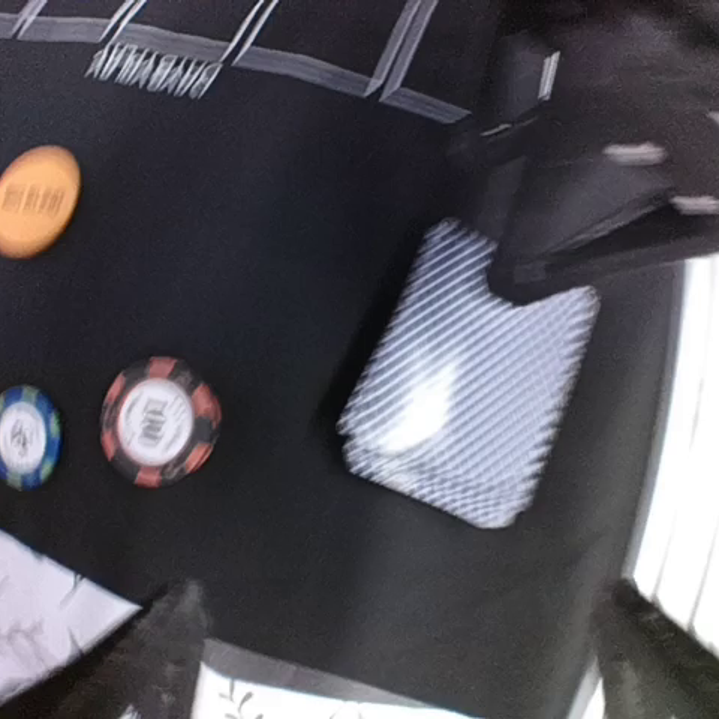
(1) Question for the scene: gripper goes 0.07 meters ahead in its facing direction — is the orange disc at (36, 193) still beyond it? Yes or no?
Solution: yes
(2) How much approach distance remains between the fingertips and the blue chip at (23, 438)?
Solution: ~7.6 centimeters
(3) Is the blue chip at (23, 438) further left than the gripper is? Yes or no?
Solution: yes
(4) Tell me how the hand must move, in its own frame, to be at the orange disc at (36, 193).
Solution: left by 16.6 centimeters; up by 7.3 centimeters; forward by 13.6 centimeters
